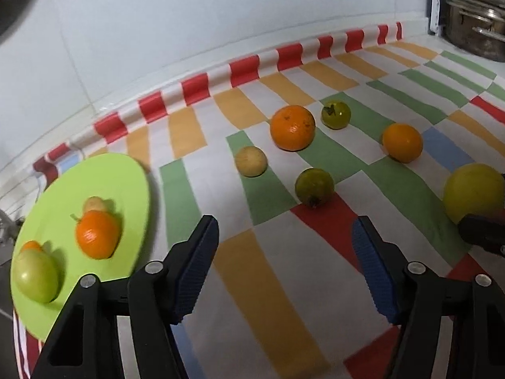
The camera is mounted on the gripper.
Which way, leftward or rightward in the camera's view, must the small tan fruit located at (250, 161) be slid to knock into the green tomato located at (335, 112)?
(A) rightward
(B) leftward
A
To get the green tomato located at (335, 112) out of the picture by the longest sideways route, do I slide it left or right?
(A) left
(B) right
A
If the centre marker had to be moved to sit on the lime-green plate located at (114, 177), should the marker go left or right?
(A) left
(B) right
A
